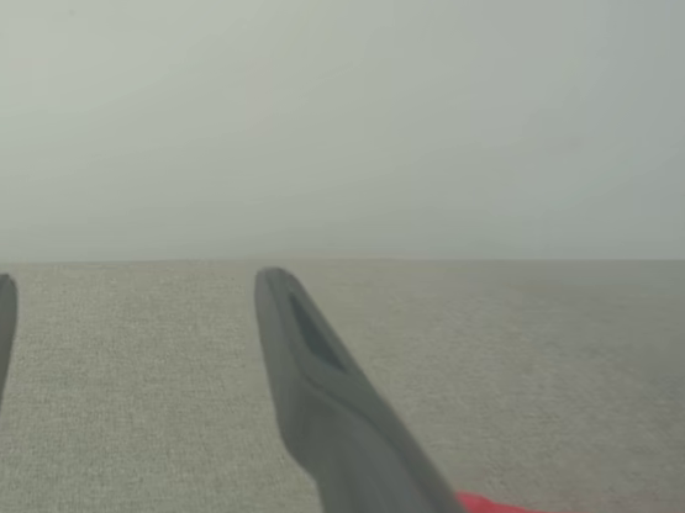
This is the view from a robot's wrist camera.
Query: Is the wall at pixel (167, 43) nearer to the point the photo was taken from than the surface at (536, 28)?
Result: yes
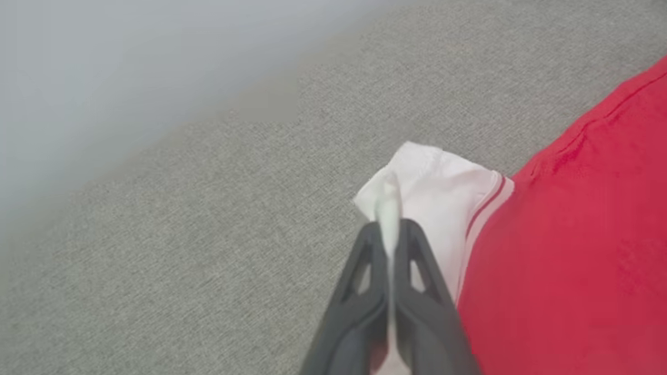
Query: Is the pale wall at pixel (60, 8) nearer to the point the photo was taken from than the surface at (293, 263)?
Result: no
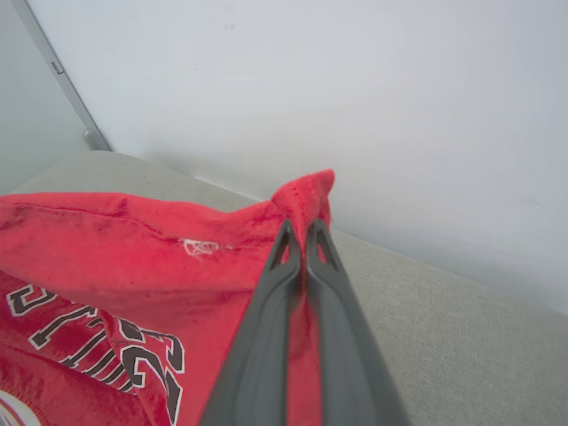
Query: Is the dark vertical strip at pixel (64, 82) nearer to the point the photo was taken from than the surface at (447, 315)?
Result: no
